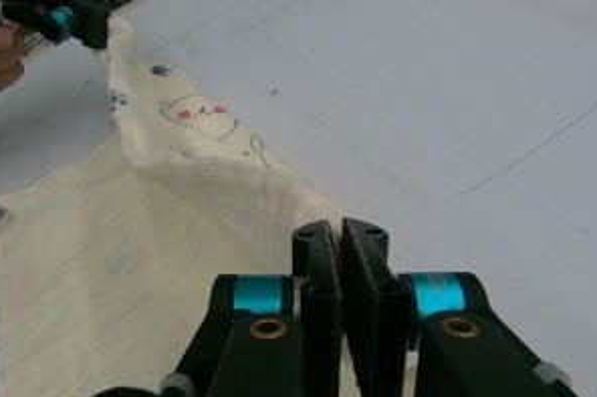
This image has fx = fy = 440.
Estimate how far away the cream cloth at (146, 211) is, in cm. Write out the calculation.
True span ≈ 19.8 cm
Endpoints: (0, 376), (231, 117)
Span in the image = √((231 − 0)² + (376 − 117)²) = 347 px
Distance from the camera = focal length × true span / span in the image = 440 × 19.8 / 347 = 25.1 cm
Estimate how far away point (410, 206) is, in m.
0.223
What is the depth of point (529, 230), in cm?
19.7
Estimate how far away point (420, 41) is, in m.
0.315
